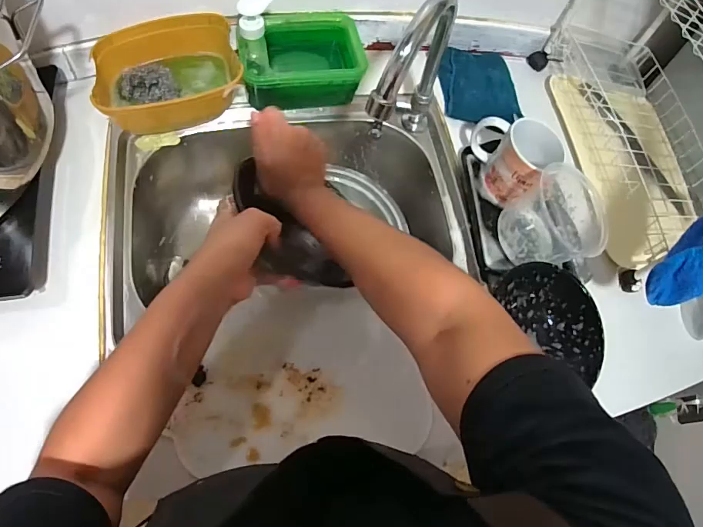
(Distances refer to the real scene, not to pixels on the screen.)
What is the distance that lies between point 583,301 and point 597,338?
0.157 feet

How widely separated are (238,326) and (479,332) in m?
0.278

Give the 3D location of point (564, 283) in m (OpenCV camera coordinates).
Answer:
(0.264, 0.023, 0.538)

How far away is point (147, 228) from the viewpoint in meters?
0.624

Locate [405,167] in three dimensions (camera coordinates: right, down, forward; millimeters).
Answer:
(80, -136, 665)

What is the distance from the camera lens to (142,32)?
0.533 meters

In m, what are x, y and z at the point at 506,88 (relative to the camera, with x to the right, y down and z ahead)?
(0.253, -0.270, 0.682)

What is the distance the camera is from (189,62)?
23.06 inches

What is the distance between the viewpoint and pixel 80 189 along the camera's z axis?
52.5 centimetres

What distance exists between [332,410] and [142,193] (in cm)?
37.3

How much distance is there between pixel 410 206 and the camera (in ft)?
2.218

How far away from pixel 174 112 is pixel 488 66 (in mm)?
479

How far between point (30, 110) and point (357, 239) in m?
0.424

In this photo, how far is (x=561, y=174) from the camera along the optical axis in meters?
0.552

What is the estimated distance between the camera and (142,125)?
568mm

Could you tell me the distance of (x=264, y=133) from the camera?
0.463 m

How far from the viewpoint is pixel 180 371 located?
0.351 meters

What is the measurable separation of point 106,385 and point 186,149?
0.401 metres
